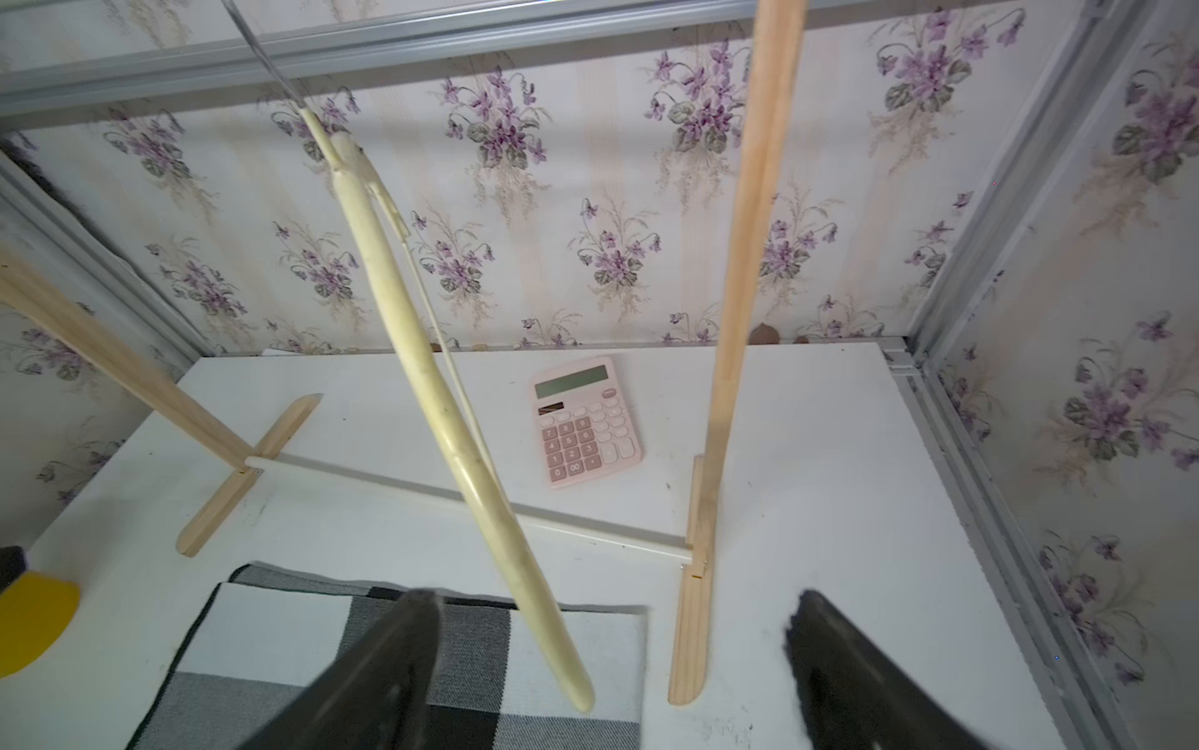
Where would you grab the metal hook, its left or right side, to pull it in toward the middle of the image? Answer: right
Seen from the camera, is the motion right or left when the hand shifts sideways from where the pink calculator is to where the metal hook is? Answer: left
